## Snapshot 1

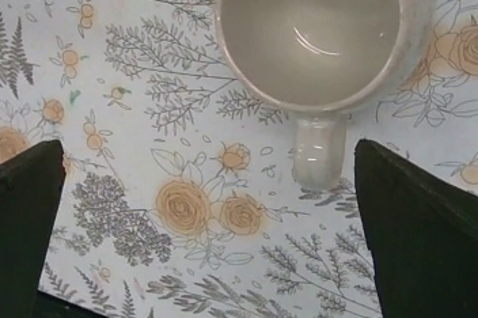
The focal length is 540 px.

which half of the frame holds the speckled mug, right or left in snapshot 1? Right.
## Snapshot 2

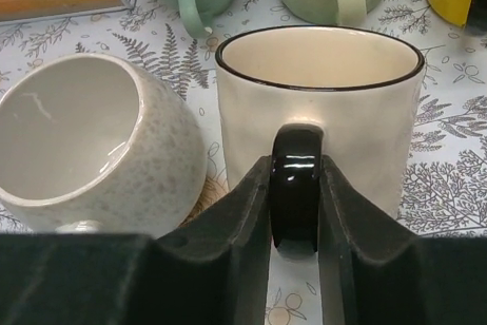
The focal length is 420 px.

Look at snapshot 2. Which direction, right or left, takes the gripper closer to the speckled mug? Left.
